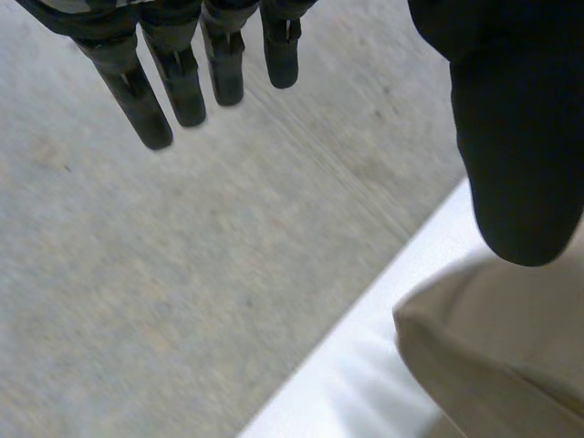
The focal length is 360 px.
Query: How far does the spot at pixel (281, 182) lie from the point of view of this shot?
1. 470 mm
2. 154 mm
3. 88 mm
4. 269 mm
Result: 1
Query: Tell which is farther away: the spot at pixel (94, 248) or the spot at pixel (400, 18).
1. the spot at pixel (400, 18)
2. the spot at pixel (94, 248)
Result: 1
Query: If I drew a straight line from the spot at pixel (313, 165) to the spot at pixel (94, 248), how long would it be?
1. 452 mm
2. 291 mm
3. 701 mm
Result: 2
Query: What is the true 3D distance from the spot at pixel (104, 275) to the spot at pixel (400, 18)?
1. 539 mm
2. 1142 mm
Result: 1
Query: is the camera less than 900 mm away from the spot at pixel (104, 275)
1. Yes
2. No
Result: 1
Query: Measure the spot at pixel (293, 116) to the spot at pixel (122, 192), straight line.
1. 239 mm
2. 118 mm
3. 83 mm
4. 168 mm
Result: 1
Query: Depth reading at the spot at pixel (293, 116)?
1. 322 mm
2. 483 mm
3. 727 mm
Result: 2
Query: What's the camera's distance to the spot at pixel (122, 192)?
1. 239 mm
2. 439 mm
Result: 2
